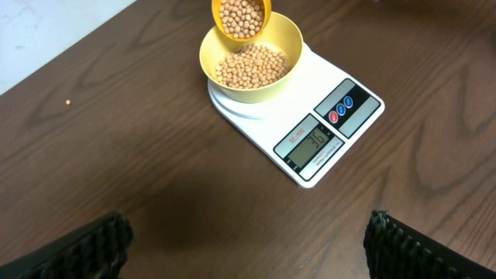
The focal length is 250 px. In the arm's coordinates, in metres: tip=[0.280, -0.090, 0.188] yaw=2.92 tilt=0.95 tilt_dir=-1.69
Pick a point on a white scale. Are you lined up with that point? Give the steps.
White scale: at (304, 126)
Spot straight below the gripper: (273, 256)
Error right in the image ≈ 0.043 m
Error up in the image ≈ 0.141 m
Image right, in the arm's axes = (cos(yaw), sin(yaw)) = (cos(2.92), sin(2.92)) = (-0.976, 0.220)
Image up, in the arm's axes = (-sin(yaw), cos(yaw)) = (-0.220, -0.976)
Move = error right × image right + error up × image up = 0.043 × (-0.976, 0.220) + 0.141 × (-0.220, -0.976) = (-0.073, -0.128) m
Target = tip + move = (0.280, -0.090) + (-0.073, -0.128) = (0.207, -0.218) m
Length of the move = √((-0.073)² + (-0.128)²) = 0.147 m
Lined up (within 0.02 m)? 0.147 ≥ 0.02, so no
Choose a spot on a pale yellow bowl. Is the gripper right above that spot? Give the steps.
Pale yellow bowl: at (281, 37)
Spot straight below the gripper: (273, 256)
Error right in the image ≈ 0.023 m
Error up in the image ≈ 0.246 m
Image right, in the arm's axes = (cos(yaw), sin(yaw)) = (cos(2.92), sin(2.92)) = (-0.976, 0.220)
Image up, in the arm's axes = (-sin(yaw), cos(yaw)) = (-0.220, -0.976)
Move = error right × image right + error up × image up = 0.023 × (-0.976, 0.220) + 0.246 × (-0.220, -0.976) = (-0.077, -0.235) m
Target = tip + move = (0.280, -0.090) + (-0.077, -0.235) = (0.203, -0.325) m
Length of the move = √((-0.077)² + (-0.235)²) = 0.247 m
Lined up (within 0.02 m)? 0.247 ≥ 0.02, so no
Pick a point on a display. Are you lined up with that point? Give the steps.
Display: at (315, 140)
Spot straight below the gripper: (273, 256)
Error right in the image ≈ 0.055 m
Error up in the image ≈ 0.123 m
Image right, in the arm's axes = (cos(yaw), sin(yaw)) = (cos(2.92), sin(2.92)) = (-0.976, 0.220)
Image up, in the arm's axes = (-sin(yaw), cos(yaw)) = (-0.220, -0.976)
Move = error right × image right + error up × image up = 0.055 × (-0.976, 0.220) + 0.123 × (-0.220, -0.976) = (-0.081, -0.108) m
Target = tip + move = (0.280, -0.090) + (-0.081, -0.108) = (0.199, -0.198) m
Length of the move = √((-0.081)² + (-0.108)²) = 0.135 m
Lined up (within 0.02 m)? 0.135 ≥ 0.02, so no
